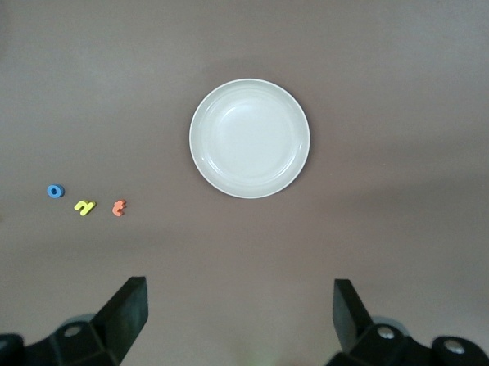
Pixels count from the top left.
**Is the plate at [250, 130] positioned less than 52 cm from the arm's fingertips?
Options: No | Yes**
Yes

